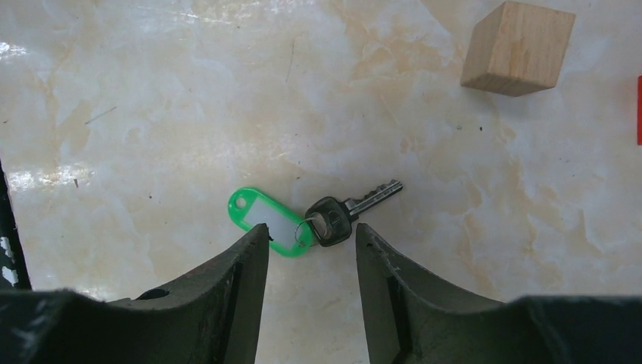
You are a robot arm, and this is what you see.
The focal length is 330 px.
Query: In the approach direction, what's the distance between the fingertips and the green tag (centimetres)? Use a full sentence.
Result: The green tag lies ahead of the gripper tips, along the gripper axis, by 2.2 cm.
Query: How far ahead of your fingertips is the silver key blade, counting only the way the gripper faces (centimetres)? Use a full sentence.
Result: The forward offset of the silver key blade from the gripper's fingertips along the approach axis is 2.7 cm.
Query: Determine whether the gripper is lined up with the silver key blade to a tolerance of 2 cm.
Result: No
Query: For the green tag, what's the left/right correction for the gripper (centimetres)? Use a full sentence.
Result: Lining my fingers up with the green tag takes a sideways move of 3.2 cm left.
